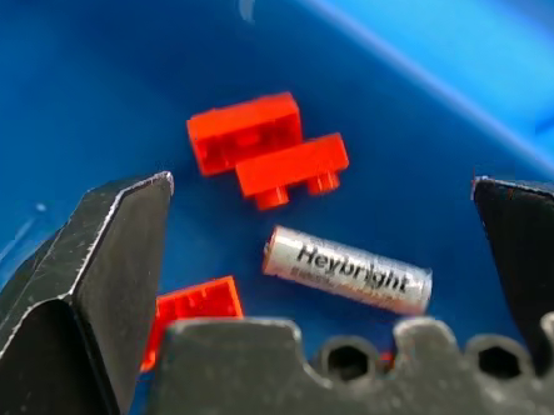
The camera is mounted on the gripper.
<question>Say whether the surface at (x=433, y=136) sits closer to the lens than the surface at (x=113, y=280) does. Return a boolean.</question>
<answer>False</answer>
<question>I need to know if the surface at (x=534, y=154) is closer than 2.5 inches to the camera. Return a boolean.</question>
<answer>False</answer>
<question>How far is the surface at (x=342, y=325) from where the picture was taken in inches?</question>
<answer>Roughly 5.6 inches</answer>
